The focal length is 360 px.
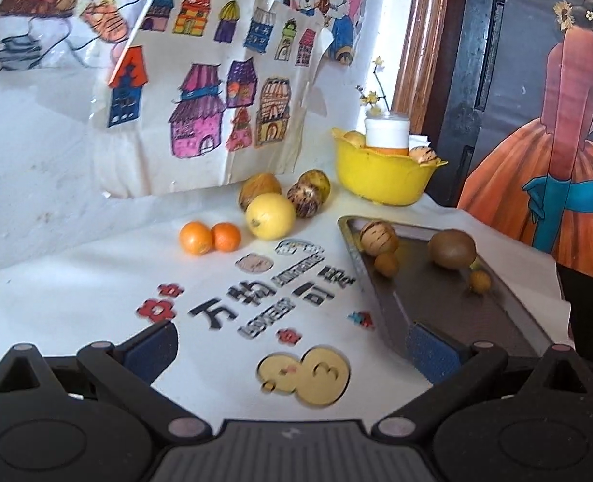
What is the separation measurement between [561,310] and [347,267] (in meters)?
0.298

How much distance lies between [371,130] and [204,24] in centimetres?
35.4

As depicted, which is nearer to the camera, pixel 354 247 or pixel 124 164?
pixel 124 164

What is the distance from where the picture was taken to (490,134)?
800 mm

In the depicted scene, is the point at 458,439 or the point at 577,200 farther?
the point at 577,200

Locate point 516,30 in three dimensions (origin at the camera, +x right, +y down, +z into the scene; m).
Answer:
(0.564, -0.534, 0.670)

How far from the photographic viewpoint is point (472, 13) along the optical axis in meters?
0.710

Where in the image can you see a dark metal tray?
(390,312)

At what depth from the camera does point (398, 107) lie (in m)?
0.695

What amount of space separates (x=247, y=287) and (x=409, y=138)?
1.558 feet

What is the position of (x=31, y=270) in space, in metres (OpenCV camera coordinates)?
(-0.240, 0.027, 0.259)

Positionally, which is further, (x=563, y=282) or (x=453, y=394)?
(x=563, y=282)

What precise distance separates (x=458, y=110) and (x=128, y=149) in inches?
31.88

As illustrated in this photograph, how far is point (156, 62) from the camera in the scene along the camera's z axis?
31.1cm

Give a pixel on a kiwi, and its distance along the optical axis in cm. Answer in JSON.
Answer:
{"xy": [451, 249], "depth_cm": 42.2}

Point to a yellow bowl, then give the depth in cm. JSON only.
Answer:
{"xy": [380, 182], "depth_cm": 58.4}

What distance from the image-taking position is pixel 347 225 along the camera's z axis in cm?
49.5

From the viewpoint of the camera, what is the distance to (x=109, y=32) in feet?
0.841

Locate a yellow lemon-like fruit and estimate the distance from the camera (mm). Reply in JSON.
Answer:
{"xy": [270, 216], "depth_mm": 395}

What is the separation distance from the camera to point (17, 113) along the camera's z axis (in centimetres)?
21.9

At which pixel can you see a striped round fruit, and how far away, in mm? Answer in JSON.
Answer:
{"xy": [379, 237], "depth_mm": 411}

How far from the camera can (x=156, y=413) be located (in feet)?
0.206
